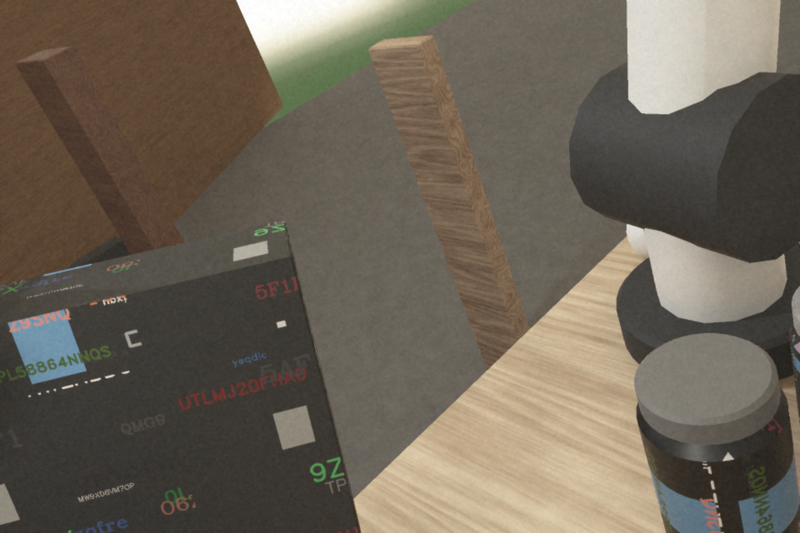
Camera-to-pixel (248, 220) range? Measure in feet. Looks like 12 feet.
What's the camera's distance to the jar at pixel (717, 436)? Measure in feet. I'd estimate 1 foot.
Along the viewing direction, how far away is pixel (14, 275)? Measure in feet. Depth: 10 feet.
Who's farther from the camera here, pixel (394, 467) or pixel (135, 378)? That's pixel (394, 467).
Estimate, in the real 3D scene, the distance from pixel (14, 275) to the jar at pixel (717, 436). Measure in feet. 11 feet or so.
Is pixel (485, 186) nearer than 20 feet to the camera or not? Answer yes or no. Yes
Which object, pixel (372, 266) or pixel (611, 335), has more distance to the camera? That would be pixel (372, 266).
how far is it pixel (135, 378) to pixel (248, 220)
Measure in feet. Approximately 11 feet.
